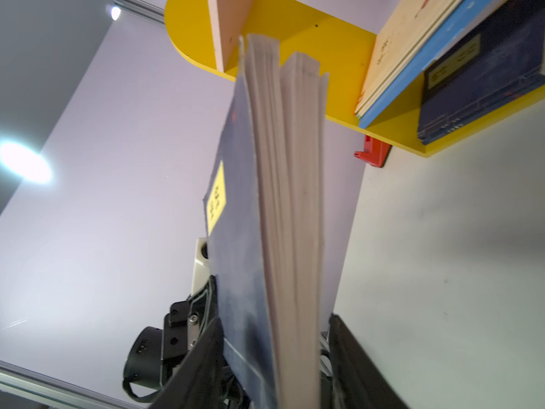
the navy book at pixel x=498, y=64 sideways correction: Right: 29.0 cm.
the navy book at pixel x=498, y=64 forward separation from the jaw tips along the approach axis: 27.7 cm.
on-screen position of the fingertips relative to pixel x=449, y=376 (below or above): Above.
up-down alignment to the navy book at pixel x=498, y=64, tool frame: Up: 10.1 cm.
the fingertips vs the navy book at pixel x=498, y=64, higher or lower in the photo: Lower.
